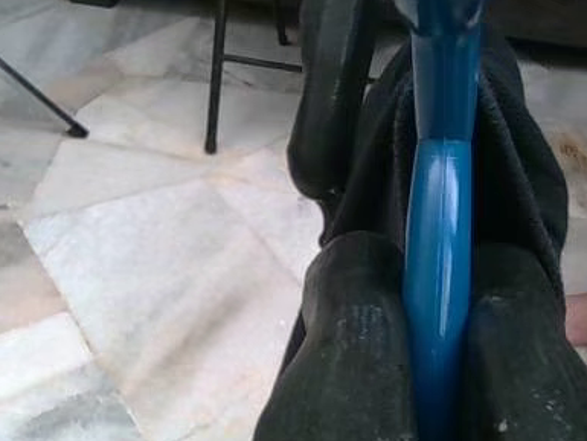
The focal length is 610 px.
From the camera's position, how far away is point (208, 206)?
1.118 metres

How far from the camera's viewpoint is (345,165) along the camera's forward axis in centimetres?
14.2

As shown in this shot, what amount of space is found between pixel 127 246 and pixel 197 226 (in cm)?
11.8

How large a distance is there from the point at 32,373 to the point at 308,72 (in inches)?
34.67

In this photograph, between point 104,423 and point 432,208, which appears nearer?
point 432,208

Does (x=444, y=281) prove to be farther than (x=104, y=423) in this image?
No

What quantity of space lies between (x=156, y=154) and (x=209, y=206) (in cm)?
18.2

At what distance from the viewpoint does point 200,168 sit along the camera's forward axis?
118.8 cm

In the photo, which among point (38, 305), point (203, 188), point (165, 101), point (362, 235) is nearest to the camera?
point (362, 235)

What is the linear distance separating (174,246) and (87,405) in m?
0.294

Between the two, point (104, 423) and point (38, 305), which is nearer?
point (104, 423)

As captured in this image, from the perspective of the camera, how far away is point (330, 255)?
0.297 feet

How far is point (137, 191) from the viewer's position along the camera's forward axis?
1.153 m

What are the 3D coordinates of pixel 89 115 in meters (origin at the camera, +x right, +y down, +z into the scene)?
(-0.411, -0.213, 1.313)

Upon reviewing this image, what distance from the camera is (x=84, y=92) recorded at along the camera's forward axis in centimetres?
136.8

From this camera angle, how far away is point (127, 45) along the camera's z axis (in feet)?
4.887

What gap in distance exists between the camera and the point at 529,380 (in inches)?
2.35

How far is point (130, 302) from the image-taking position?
3.215 feet

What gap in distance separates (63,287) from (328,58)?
3.125 ft

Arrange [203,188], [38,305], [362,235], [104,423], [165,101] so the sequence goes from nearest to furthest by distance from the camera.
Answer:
1. [362,235]
2. [104,423]
3. [38,305]
4. [203,188]
5. [165,101]

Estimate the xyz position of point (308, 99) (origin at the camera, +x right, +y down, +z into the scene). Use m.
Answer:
(0.004, -0.028, 0.144)

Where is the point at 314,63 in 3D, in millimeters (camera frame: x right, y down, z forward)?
(5, -36, 142)

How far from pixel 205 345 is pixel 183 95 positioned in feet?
2.058
